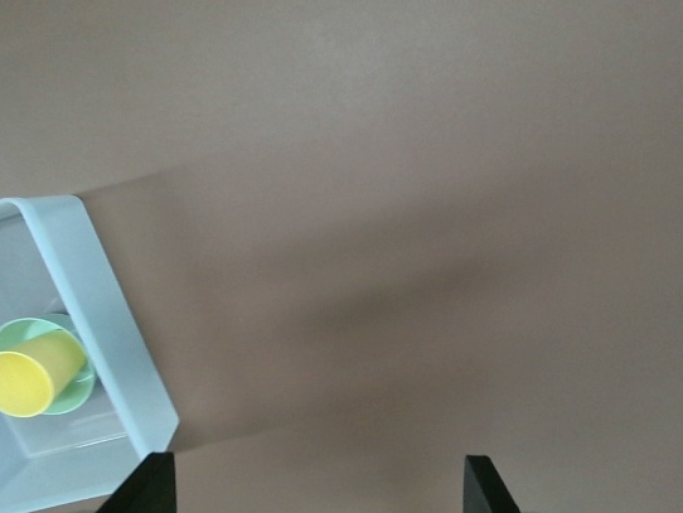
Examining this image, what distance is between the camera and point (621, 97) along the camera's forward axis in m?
0.48

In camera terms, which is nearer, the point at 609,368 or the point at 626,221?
the point at 626,221

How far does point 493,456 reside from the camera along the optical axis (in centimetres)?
59.2

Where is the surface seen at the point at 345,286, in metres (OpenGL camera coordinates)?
(0.005, -0.034, -0.549)

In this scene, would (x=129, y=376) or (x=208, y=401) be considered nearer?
(x=129, y=376)

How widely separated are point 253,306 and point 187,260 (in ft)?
0.30

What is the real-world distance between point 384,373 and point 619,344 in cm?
27.1

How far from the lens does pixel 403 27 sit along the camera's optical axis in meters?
0.48

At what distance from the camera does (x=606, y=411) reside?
1.863ft

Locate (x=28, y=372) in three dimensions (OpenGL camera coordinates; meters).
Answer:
(-0.326, -0.121, -0.508)

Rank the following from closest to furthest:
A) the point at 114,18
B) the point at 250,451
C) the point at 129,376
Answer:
the point at 114,18, the point at 129,376, the point at 250,451

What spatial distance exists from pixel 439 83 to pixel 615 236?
248 millimetres

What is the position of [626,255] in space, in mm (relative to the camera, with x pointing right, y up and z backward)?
(309, 1, -519)

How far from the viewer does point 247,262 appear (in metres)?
0.55

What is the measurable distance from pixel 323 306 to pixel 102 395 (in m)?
0.30

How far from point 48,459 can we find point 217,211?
40.1cm

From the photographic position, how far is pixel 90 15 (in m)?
0.49

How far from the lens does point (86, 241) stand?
0.53 metres

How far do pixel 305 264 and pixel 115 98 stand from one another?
26.0cm

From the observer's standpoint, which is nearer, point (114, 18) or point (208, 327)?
point (114, 18)

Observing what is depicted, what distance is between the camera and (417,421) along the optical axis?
58.7cm

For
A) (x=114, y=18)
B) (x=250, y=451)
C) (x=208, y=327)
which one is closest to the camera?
(x=114, y=18)

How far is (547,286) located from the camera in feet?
1.75
